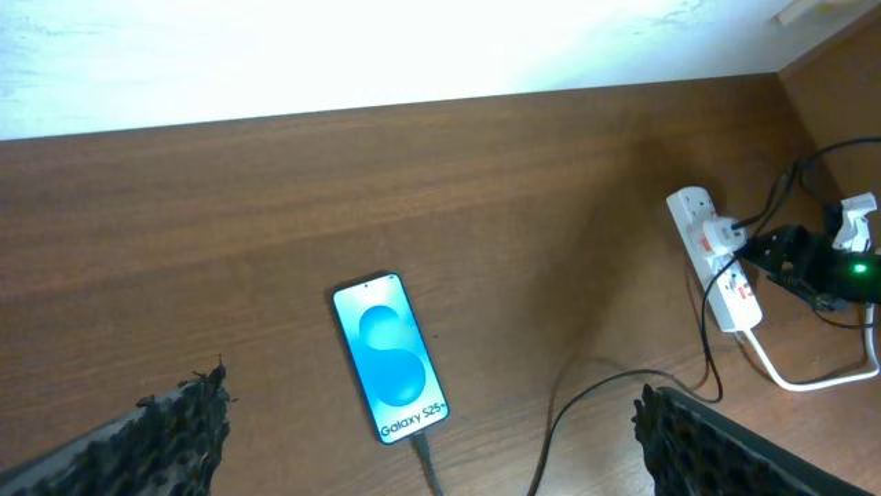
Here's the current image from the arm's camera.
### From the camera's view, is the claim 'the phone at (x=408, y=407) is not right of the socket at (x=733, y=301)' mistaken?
No

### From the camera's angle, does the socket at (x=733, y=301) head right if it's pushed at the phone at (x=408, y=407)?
No

